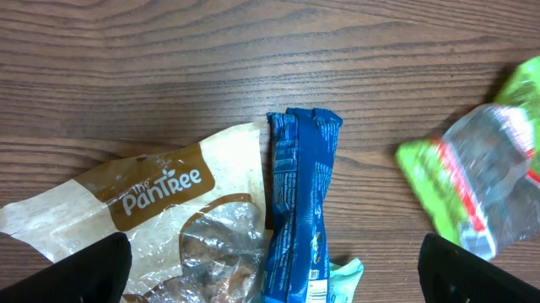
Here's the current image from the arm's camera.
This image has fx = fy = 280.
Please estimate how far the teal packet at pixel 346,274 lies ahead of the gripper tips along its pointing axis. 94 mm
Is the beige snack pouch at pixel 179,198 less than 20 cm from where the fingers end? yes
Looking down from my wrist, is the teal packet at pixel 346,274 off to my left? no
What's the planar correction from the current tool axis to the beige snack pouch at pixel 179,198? 62 mm to the left, 37 mm down
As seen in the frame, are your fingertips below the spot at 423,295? no
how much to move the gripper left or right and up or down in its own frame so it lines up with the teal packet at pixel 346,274 65 mm to the right, 126 mm down
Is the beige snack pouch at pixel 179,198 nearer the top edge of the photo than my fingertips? yes
